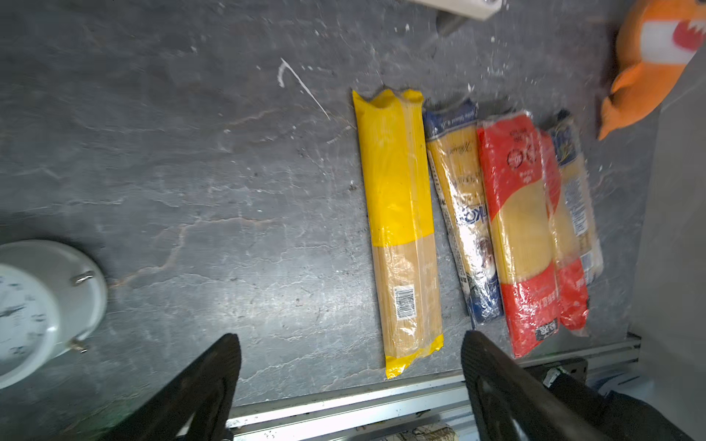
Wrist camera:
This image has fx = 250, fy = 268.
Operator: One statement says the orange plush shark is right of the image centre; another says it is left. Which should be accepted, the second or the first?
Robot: The first.
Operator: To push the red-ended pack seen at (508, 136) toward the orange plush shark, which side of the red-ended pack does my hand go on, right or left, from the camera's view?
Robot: Left.
